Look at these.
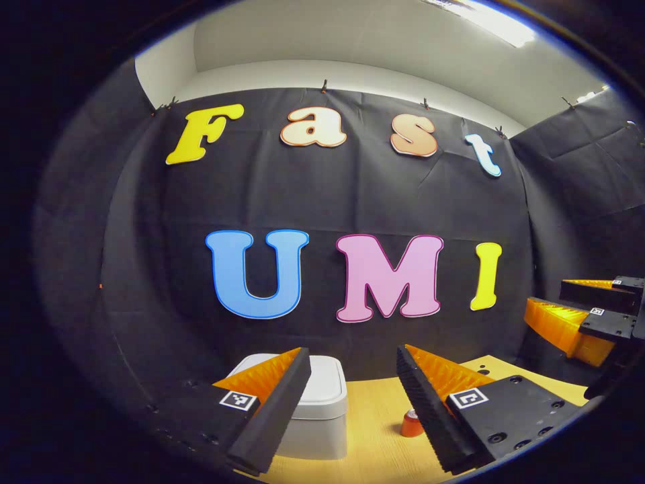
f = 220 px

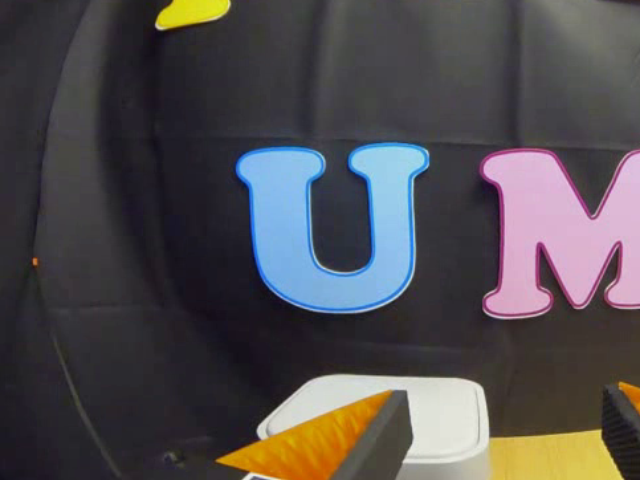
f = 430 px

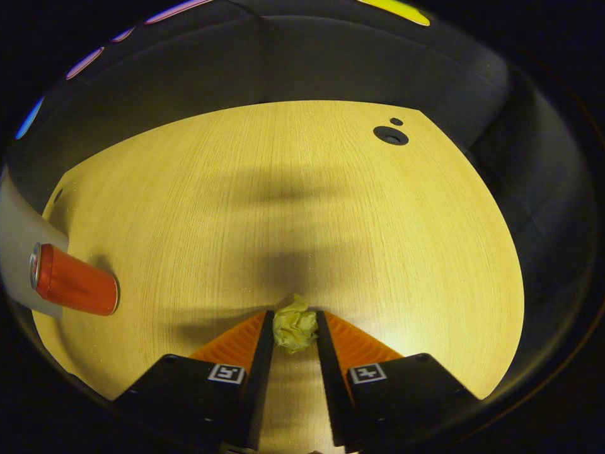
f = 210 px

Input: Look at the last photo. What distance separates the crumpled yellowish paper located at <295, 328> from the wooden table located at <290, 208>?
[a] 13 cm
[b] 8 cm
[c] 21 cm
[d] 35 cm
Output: [a]
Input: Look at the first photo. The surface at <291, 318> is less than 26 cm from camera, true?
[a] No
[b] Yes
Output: [a]
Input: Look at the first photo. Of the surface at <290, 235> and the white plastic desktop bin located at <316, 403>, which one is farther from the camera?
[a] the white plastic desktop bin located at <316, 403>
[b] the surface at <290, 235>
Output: [b]
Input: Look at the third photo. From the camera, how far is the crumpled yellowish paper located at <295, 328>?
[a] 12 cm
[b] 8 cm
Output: [a]
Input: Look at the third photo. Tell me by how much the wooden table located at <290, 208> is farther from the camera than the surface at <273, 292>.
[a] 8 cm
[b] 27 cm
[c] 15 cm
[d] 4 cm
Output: [d]
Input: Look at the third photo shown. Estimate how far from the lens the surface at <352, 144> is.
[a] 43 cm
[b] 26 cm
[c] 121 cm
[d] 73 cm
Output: [b]
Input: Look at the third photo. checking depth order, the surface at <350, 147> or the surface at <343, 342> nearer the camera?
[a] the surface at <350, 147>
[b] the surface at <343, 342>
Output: [b]
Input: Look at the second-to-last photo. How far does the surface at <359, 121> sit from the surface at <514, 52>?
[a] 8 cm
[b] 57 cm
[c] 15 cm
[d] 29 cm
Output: [d]
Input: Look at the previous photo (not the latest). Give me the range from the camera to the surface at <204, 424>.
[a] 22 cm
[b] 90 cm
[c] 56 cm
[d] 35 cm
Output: [b]
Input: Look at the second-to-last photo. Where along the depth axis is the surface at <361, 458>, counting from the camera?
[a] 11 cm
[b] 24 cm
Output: [a]
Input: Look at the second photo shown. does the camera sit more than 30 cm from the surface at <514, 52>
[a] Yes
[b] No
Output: [a]
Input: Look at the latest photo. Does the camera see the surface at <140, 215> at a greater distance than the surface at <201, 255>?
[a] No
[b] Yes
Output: [b]
